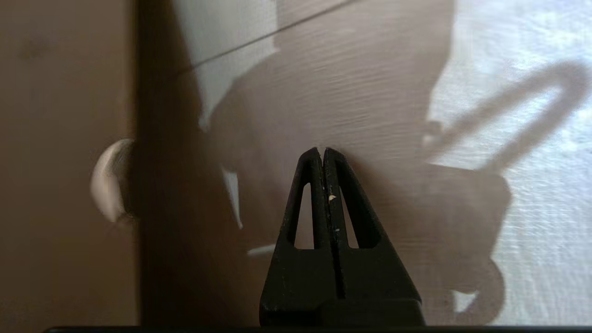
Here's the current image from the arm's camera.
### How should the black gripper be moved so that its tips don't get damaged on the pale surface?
Move it slowly and stop at the first light contact, so the narrow tips don't press hard or scrape.

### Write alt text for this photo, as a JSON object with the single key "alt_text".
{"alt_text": "A black gripper with its two fingers together, over a pale surface crossed by dark shadows, with a blurry brown area on the left."}

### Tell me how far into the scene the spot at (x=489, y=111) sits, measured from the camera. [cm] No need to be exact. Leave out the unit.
11

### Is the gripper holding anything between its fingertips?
No, the fingertips are together with nothing between them.

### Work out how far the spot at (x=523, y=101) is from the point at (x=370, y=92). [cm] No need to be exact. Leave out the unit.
5

